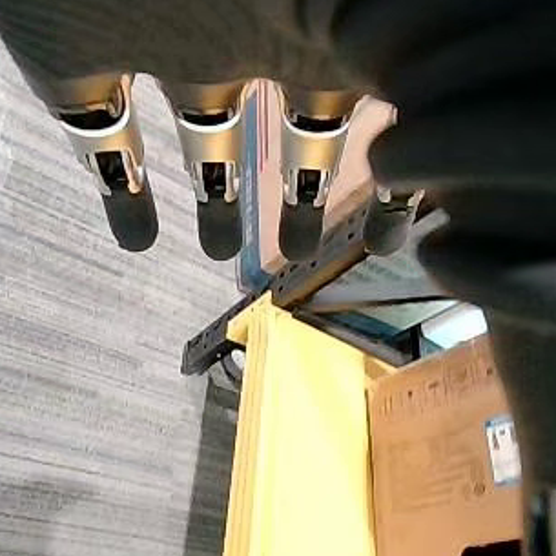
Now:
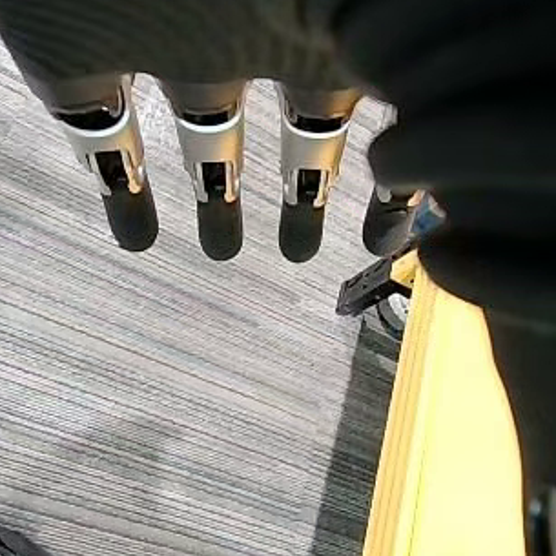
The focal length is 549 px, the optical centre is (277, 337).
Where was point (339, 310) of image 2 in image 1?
[184, 370]
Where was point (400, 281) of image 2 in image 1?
[236, 340]
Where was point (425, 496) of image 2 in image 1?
[271, 553]
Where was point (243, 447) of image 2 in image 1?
[89, 528]
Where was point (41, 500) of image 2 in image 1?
out of view
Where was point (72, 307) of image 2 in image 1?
out of view
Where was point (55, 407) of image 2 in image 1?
out of view
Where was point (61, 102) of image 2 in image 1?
on the gripper
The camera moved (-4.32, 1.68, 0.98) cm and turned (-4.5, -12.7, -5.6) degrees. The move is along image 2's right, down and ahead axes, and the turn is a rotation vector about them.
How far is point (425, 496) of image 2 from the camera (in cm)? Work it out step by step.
Same point in image 1: (271, 553)
Lens distortion: small
Corrected for the turn = (271, 553) rotated by (4.5, 12.7, 5.6) degrees = (374, 512)
Disparity in x = 374 − 425 = -51 px
Pixels from centre = 374 − 277 = 97 px
Depth = (focal length × move right − pixels from centre × move ahead) / disparity = (549 × (-4.32) − 97 × 0.98) / (-51) = (-2371.68 − 95.06) / (-51) = -2466.74 / (-51) = 48.4 cm
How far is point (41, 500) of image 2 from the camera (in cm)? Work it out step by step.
Same point in image 1: out of view, so can't triangulate
Depth by eye ≈ 53.8 cm
